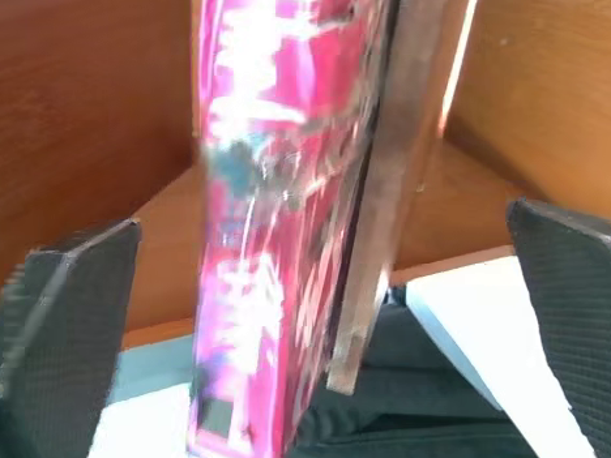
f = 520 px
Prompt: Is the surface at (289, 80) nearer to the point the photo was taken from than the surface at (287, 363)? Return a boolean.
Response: true

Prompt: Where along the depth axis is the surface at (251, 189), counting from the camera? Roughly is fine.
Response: Estimated at 8 centimetres.

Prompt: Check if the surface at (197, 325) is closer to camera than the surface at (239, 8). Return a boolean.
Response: false

